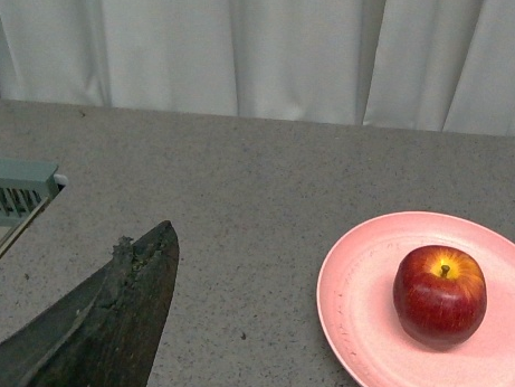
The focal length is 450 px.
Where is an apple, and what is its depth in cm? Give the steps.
Pixel: (438, 286)
Edges: (440, 245), (440, 348)
Apparent size = 348 - 245 = 103 px
Actual size ≈ 8.3 cm
Distance = focal length * actual size / apparent size = 450 * 8.3 / 103 = 36.3 cm
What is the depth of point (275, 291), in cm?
43.2
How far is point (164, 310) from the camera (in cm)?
9.2
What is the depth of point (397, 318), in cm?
40.8
